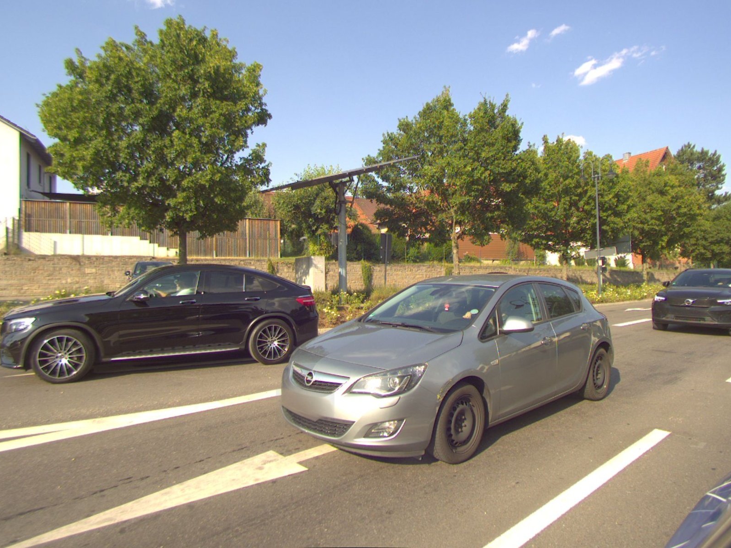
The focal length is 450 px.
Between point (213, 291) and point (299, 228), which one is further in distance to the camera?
point (299, 228)

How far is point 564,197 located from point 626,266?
24.7 meters

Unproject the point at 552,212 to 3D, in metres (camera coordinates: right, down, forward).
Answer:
(9.69, -3.10, 23.73)

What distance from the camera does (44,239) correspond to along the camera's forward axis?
81.0 ft

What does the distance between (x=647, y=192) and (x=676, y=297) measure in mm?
21367

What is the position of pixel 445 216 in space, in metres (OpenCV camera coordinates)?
(3.45, -2.42, 19.74)

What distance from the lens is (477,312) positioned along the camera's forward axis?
4.25 m

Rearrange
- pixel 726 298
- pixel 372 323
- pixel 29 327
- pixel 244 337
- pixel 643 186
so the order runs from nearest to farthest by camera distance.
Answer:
1. pixel 372 323
2. pixel 29 327
3. pixel 244 337
4. pixel 726 298
5. pixel 643 186

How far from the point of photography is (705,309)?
1103 centimetres

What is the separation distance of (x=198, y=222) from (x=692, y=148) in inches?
2383

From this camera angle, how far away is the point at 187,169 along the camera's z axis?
11.3 metres

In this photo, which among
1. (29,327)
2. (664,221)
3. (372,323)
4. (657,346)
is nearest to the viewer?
(372,323)

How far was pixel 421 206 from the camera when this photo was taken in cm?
1845

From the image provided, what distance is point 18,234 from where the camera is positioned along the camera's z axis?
24.2m

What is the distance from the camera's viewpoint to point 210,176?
10960 millimetres

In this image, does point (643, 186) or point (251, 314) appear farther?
point (643, 186)

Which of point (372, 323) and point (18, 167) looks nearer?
point (372, 323)

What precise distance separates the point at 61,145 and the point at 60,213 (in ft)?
57.8

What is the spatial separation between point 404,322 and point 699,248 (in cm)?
4272

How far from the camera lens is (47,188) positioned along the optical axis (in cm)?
3325

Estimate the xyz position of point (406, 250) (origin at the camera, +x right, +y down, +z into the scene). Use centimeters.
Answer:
(305, -163, 3360)

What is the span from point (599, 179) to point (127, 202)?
843 inches

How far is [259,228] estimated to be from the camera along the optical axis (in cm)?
2948
